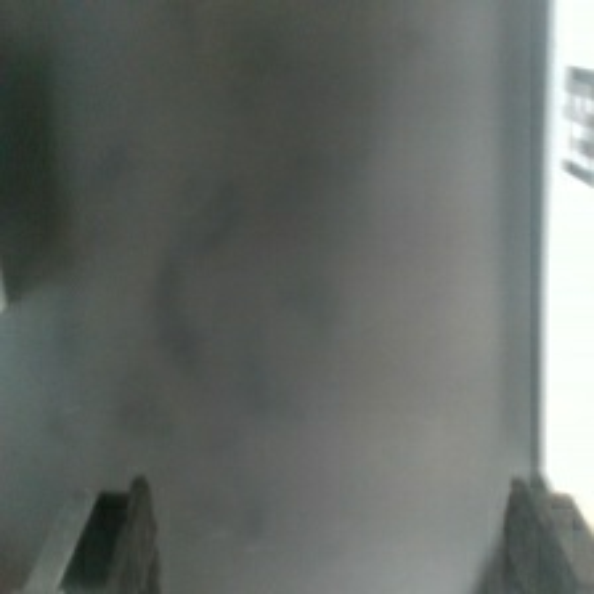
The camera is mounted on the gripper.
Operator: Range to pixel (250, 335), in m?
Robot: Roughly 0.164 metres.
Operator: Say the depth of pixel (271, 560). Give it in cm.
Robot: 18.4 centimetres.
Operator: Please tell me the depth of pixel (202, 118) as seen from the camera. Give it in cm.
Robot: Estimated at 14.8 centimetres.
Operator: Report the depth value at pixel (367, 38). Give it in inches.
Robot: Roughly 5.6 inches.
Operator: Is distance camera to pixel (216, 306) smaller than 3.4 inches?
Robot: nope
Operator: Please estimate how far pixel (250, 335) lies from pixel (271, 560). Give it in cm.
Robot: I get 6.1 centimetres.
